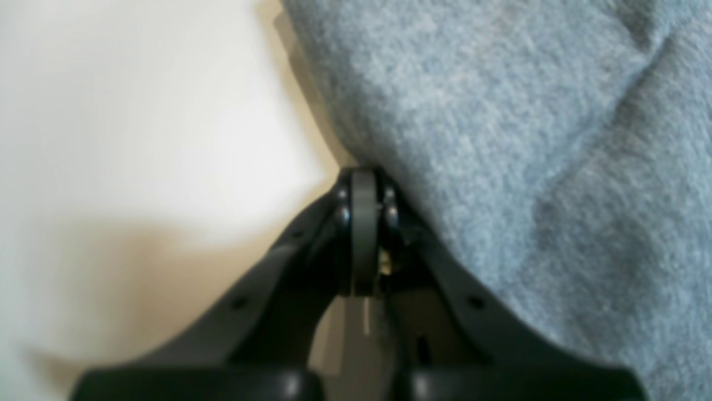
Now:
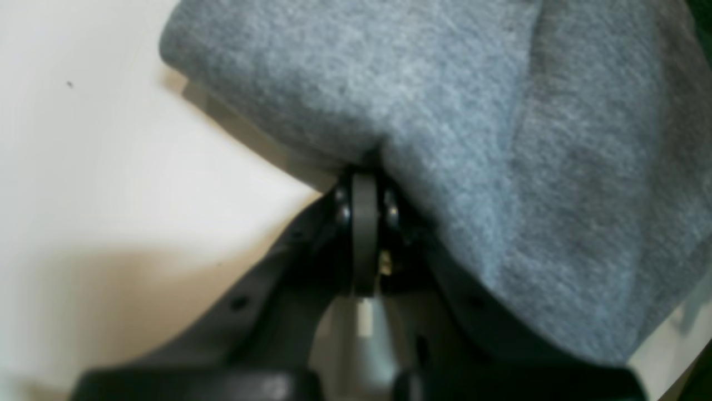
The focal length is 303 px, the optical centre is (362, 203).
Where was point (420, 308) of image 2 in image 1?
on the gripper
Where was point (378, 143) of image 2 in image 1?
moved
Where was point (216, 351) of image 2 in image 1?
on the gripper
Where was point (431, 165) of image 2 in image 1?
moved
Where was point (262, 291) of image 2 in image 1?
on the gripper
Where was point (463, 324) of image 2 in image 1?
on the gripper
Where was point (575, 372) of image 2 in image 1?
on the gripper
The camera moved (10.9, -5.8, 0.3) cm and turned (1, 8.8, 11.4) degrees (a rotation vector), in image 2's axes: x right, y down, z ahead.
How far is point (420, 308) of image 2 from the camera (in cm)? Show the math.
In image 1: it moves with the camera, so can't triangulate
Depth by eye: about 7.9 cm
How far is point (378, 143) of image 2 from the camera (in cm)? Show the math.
In image 1: it moved, so can't triangulate
Depth by eye: about 9.8 cm
